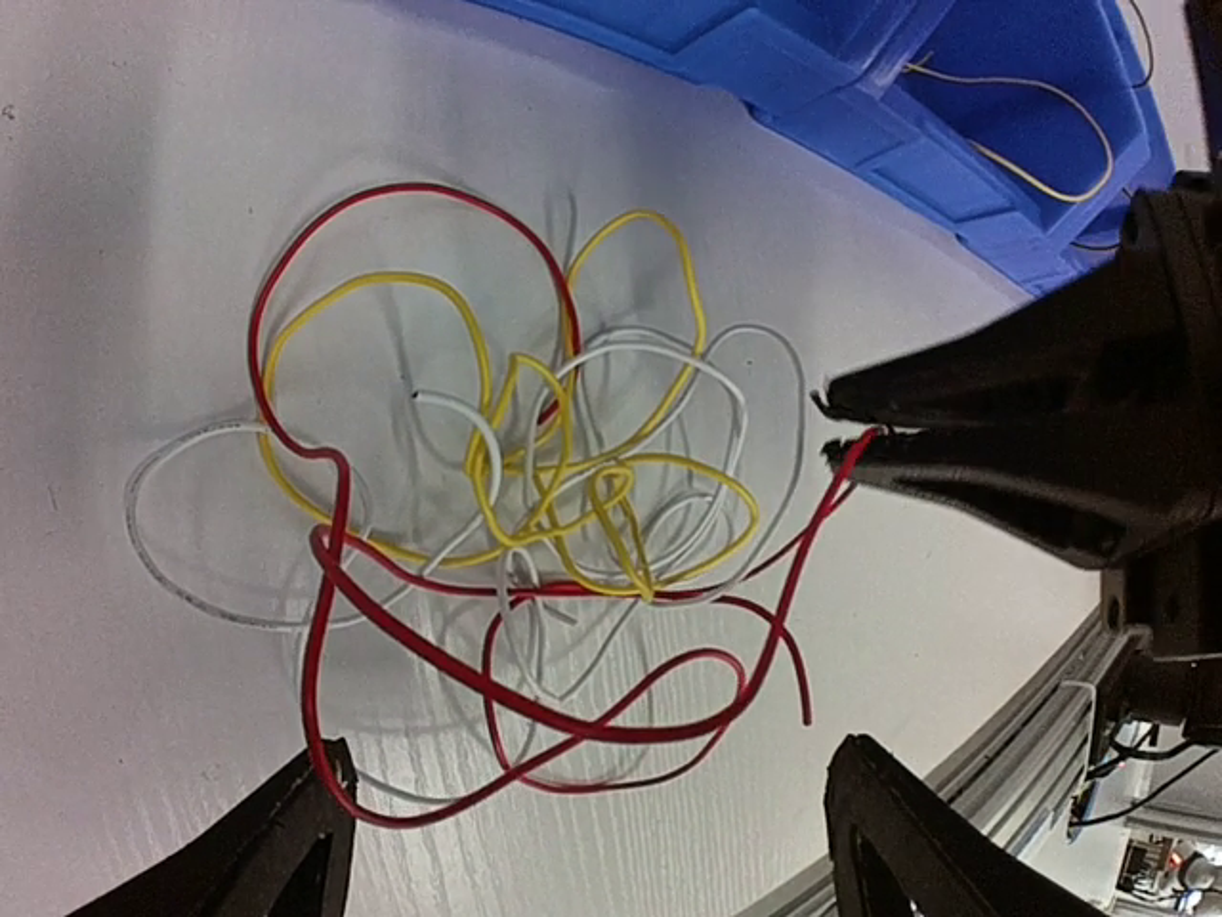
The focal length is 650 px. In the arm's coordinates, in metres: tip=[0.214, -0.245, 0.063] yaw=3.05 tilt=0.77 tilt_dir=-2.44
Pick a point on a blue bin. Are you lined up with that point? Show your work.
Blue bin: pixel (816, 71)
Where the gripper would land if lowered straight down: (447, 689)
Error right in the image ~ 0.075 m
Error up in the image ~ 0.160 m
Image right, in the arm's axes = (cos(yaw), sin(yaw)) = (cos(3.05), sin(3.05)) = (-0.996, 0.091)
Image up, in the arm's axes = (-sin(yaw), cos(yaw)) = (-0.091, -0.996)
Move = error right * image right + error up * image up = 0.075 * (-0.996, 0.091) + 0.160 * (-0.091, -0.996) = (-0.089, -0.153) m
Target = tip + move = (0.214, -0.245) + (-0.089, -0.153) = (0.125, -0.398) m
Length of the move = sqrt((-0.089)**2 + (-0.153)**2) = 0.177 m
Lined up (within 0.02 m)? 0.177 >= 0.02, so no
